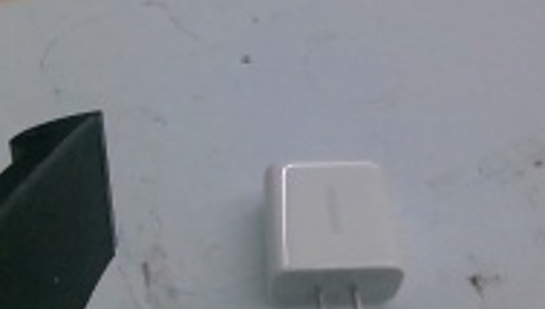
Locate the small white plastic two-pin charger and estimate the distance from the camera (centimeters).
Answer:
(333,229), 22.3 centimeters

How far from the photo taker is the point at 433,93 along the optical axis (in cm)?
31.1

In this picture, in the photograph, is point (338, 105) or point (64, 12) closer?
point (338, 105)

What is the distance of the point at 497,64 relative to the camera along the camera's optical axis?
0.33 metres

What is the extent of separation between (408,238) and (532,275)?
5.1 cm

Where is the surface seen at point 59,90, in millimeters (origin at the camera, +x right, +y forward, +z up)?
(-100, 297, 30)

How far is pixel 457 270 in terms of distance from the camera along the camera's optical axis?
246 millimetres

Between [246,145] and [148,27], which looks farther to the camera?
[148,27]

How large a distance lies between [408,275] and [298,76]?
0.12 m

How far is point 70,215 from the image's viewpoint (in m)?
0.09

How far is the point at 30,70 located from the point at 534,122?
0.808 ft

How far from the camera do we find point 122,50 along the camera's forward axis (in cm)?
31.8

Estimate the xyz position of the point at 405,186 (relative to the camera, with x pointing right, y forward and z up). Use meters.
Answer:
(0.058, 0.272, -0.014)

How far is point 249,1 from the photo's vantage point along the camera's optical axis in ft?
1.15

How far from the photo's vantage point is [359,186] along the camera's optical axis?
0.24m

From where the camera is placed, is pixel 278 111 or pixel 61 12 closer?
pixel 278 111

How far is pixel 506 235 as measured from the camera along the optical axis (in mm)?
258

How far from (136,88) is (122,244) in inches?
3.42
